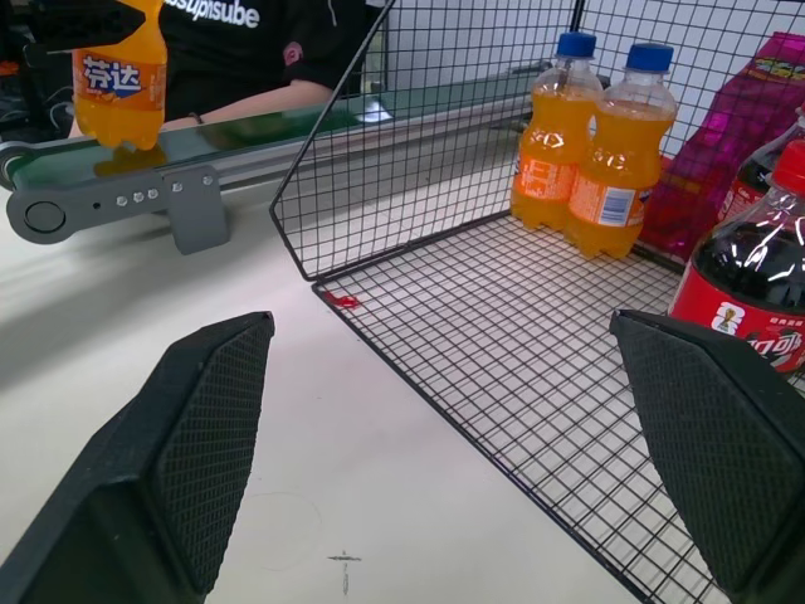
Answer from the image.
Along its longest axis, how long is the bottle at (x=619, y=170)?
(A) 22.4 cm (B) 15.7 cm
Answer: (B)
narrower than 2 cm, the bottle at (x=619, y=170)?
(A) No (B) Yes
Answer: (A)
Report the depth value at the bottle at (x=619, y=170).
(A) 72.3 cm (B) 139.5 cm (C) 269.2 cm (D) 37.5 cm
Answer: (D)
